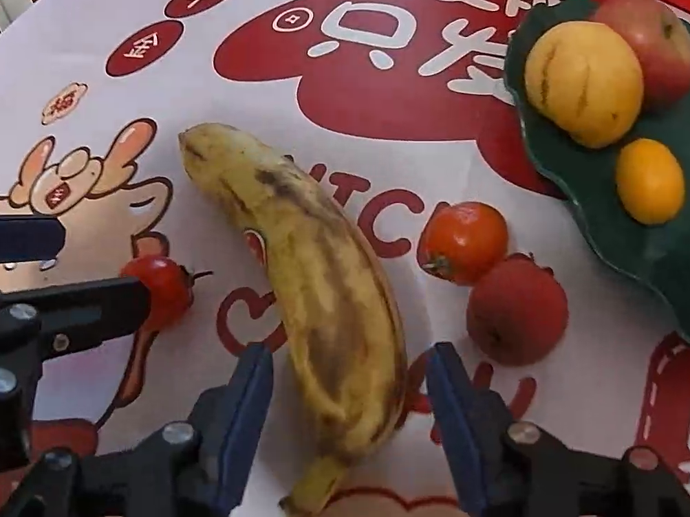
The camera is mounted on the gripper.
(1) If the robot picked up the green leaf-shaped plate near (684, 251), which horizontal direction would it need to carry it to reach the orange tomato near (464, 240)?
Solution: left
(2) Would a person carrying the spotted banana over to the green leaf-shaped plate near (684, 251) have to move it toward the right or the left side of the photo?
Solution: right
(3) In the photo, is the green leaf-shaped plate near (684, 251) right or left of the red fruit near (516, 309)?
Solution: right
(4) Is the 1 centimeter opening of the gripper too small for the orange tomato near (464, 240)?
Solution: yep
